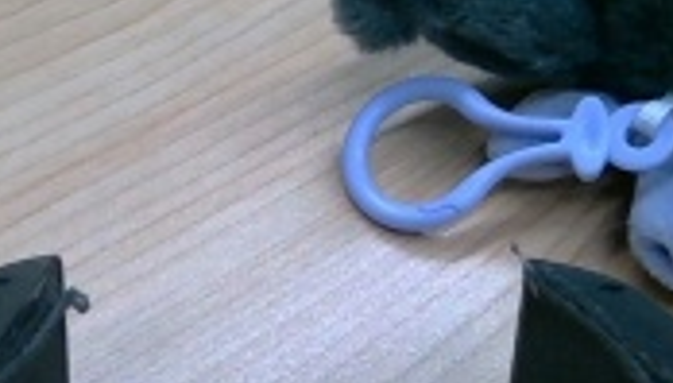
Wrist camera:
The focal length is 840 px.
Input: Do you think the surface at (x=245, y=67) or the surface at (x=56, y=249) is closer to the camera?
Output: the surface at (x=56, y=249)
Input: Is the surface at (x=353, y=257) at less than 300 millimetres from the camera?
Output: yes
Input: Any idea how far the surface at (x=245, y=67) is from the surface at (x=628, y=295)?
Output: 102 millimetres
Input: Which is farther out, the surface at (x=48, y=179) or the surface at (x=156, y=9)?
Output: the surface at (x=156, y=9)
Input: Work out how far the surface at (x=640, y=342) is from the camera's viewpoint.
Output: 79 millimetres
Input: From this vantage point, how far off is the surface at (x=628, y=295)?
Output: 89 millimetres
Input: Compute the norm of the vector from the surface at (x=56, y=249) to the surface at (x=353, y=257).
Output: 51 millimetres
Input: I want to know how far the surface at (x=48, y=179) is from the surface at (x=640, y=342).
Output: 108 millimetres
